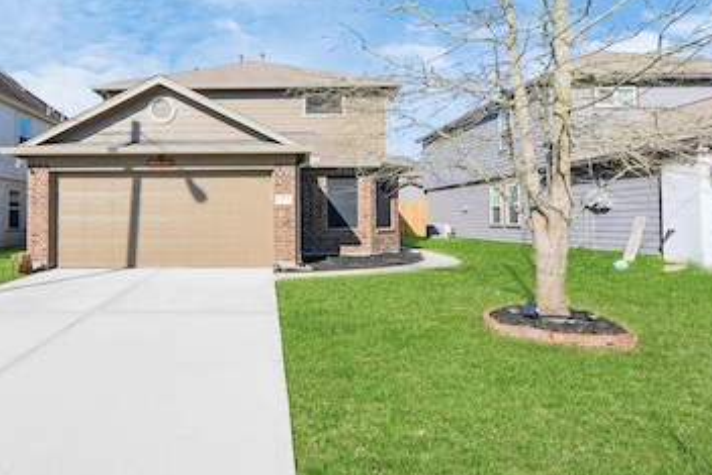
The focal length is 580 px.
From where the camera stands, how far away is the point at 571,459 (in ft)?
13.2

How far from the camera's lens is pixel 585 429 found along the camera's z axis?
14.8 ft

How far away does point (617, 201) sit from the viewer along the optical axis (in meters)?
16.9

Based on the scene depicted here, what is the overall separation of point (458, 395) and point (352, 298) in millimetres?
4428

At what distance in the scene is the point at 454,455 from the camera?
3.94 m

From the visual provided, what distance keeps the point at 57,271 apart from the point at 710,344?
11.4 meters

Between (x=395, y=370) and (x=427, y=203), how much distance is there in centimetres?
2450

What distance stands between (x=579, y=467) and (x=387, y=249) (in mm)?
13883

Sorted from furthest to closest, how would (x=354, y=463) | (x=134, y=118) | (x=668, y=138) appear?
(x=134, y=118) > (x=668, y=138) > (x=354, y=463)

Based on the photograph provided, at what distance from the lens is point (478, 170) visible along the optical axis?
7746 millimetres

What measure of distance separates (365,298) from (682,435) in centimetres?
529

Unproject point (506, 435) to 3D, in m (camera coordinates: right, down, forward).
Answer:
(0.99, 1.34, 4.31)

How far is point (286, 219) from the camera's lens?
13185mm

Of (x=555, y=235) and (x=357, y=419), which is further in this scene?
(x=555, y=235)

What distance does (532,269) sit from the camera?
13.6m

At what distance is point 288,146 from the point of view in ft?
42.5

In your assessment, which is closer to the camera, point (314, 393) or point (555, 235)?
point (314, 393)

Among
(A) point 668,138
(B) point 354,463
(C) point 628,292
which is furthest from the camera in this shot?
(C) point 628,292

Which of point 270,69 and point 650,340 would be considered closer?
point 650,340

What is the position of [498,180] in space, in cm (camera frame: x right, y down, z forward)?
(184, -78, 814)

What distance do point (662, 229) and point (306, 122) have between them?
990cm

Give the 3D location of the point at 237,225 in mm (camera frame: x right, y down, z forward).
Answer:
(-2795, -289, 13263)

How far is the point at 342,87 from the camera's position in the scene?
27.9ft
